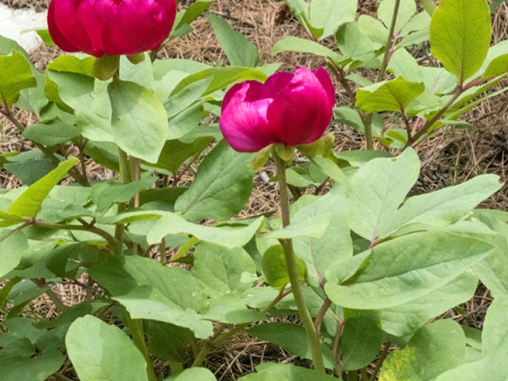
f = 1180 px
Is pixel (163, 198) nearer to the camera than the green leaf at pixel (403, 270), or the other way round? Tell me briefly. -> Closer: the green leaf at pixel (403, 270)
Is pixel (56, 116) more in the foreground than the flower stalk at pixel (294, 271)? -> Nope.
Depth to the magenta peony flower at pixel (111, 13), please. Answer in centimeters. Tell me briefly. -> Roughly 96.0 cm from the viewpoint.
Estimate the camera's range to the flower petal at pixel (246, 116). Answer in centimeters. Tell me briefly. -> Depth: 91.0 cm.
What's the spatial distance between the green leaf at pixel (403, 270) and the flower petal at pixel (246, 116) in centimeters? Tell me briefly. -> roughly 17.2 cm
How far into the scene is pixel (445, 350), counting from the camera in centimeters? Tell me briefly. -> Maybe 99.5 cm.
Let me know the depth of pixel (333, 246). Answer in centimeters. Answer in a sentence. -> The camera is 100.8 cm from pixel (333, 246).
